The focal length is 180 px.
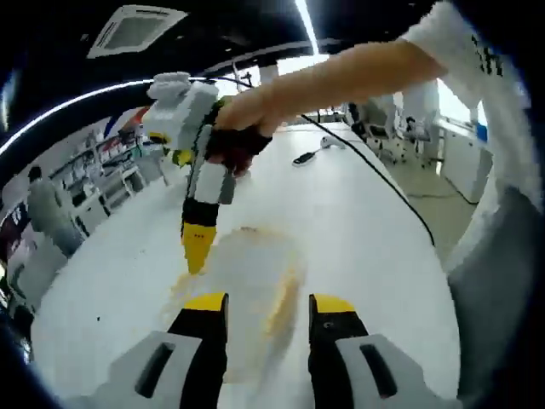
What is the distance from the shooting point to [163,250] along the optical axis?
37.4 centimetres

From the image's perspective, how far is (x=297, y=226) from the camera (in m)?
0.34

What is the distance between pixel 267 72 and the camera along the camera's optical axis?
4220 mm

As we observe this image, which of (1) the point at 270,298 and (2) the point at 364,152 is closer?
(1) the point at 270,298

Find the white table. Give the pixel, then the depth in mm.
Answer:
[358, 221], 310 mm

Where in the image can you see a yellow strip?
(281, 298)

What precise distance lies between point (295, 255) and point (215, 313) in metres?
0.22

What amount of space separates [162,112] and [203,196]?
8.0 centimetres

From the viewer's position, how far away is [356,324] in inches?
2.50

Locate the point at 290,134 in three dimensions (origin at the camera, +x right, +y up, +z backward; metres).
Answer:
(0.158, 0.560, -1.225)

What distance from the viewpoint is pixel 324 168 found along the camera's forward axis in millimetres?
557

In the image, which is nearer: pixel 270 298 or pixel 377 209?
pixel 270 298

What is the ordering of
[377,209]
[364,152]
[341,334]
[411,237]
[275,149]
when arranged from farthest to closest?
1. [275,149]
2. [364,152]
3. [377,209]
4. [411,237]
5. [341,334]

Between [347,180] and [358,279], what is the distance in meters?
0.32

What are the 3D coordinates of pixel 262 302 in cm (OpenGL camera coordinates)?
(-0.9, -12.4, -22.2)

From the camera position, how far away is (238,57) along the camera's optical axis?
3788mm

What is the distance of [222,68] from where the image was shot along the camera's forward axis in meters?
4.37

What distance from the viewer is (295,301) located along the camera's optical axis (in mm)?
214

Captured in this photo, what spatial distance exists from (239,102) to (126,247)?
555 millimetres
